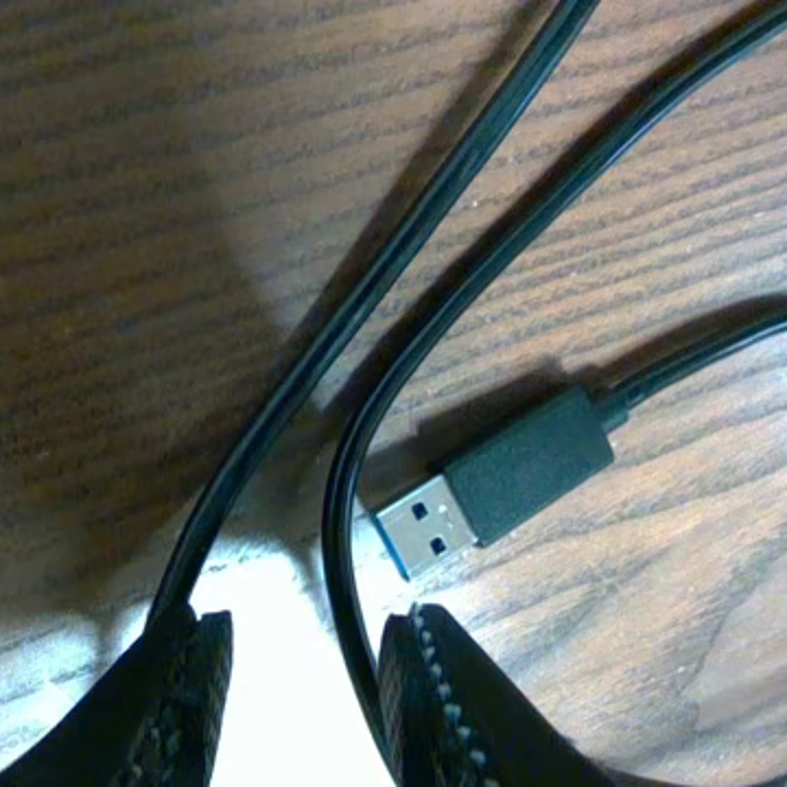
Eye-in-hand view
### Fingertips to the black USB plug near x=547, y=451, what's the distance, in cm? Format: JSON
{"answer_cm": 4.9}

